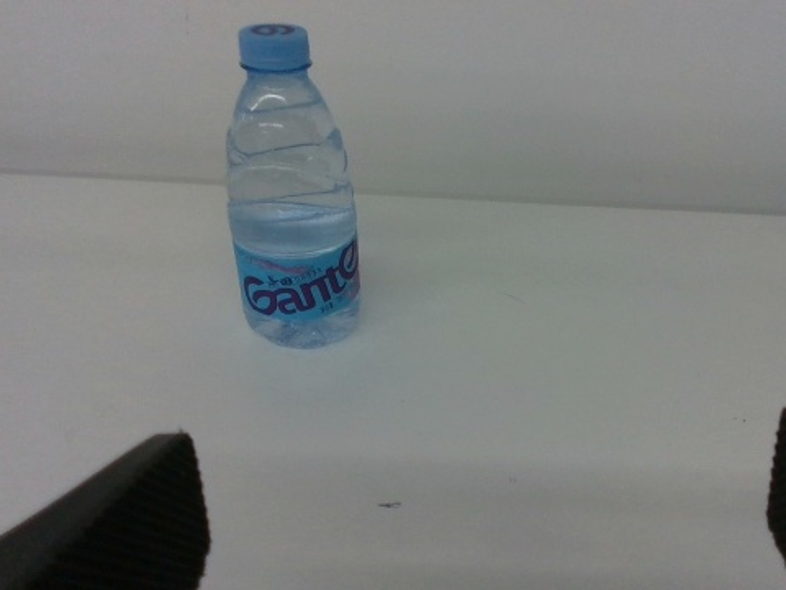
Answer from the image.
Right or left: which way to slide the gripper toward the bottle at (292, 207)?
Left.

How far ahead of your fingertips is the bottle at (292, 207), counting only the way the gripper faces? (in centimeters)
Roughly 25.9 cm.

